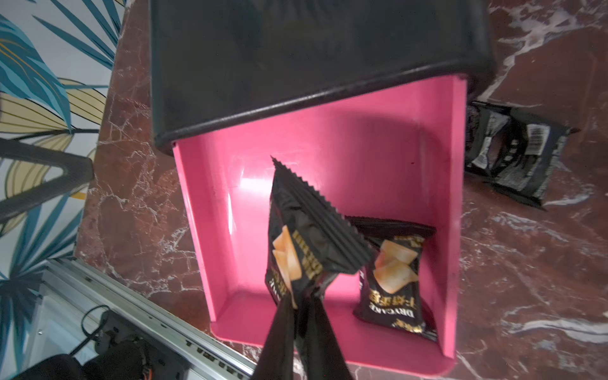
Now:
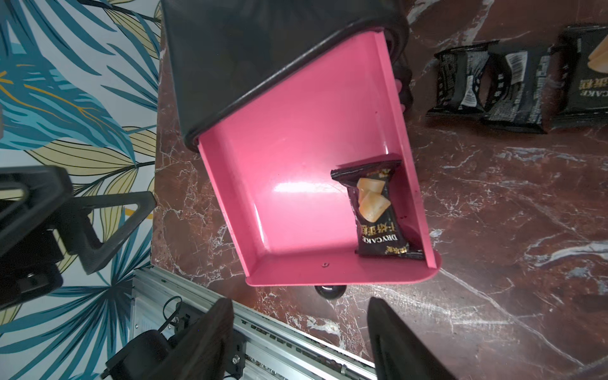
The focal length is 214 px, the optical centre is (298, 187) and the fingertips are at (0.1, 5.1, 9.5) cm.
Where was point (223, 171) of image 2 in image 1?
[200, 185]
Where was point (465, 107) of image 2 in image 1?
[474, 166]
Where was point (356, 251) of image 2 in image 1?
[355, 312]
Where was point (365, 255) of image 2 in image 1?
[366, 320]
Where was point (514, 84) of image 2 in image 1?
[529, 155]
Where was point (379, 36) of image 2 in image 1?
[460, 85]
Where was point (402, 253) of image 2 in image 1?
[415, 331]
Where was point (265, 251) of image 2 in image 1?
[238, 287]
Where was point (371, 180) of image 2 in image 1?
[401, 246]
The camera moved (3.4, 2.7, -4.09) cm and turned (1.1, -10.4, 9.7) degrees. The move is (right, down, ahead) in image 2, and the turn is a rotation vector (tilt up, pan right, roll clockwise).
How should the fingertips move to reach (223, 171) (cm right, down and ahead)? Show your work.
Same point in image 1: (200, 185)
Lens distortion: small
Corrected for the turn = (200, 185) rotated by (-1.1, 10.4, -9.7) degrees = (245, 201)
Shift in y = 201 − 171 = 30 px
Pixels from centre = 201 − 187 = 14 px
Depth = (focal length × move down − pixels from centre × move ahead) / shift = (214 × 2.7 − 14 × (-4.09)) / 30 = (577.8 − (-57.26)) / 30 = 635.06 / 30 = 21.2 cm
Right of the camera ≈ -7.5 cm
Down from the camera ≈ -1.4 cm
From the fingertips = (right, down, depth) − fingertips = (-7.5, -1.4, 21.2) − (0.1, 5.1, 9.5) = (-7.6, -6.5, 11.7) cm
Between the fingers? no
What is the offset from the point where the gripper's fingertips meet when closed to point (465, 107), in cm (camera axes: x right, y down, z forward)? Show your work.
Same point in image 1: (474, 166)
Lens distortion: small
Corrected for the turn = (474, 166) rotated by (-1.1, 10.4, -9.7) degrees = (543, 128)
Shift in x = 543 − 465 = 78 px
Pixels from centre = 543 − 298 = 245 px
Depth = (focal length × move right − pixels from centre × move ahead) / shift = (214 × 3.4 − 245 × (-4.09)) / 78 = (727.6 − (-1002.05)) / 78 = 1729.65 / 78 = 22.2 cm
Right of the camera ≈ 17.3 cm
Down from the camera ≈ -7.7 cm
From the fingertips = (right, down, depth) − fingertips = (17.3, -7.7, 22.2) − (0.1, 5.1, 9.5) = (17.2, -12.8, 12.7) cm
Between the fingers? no
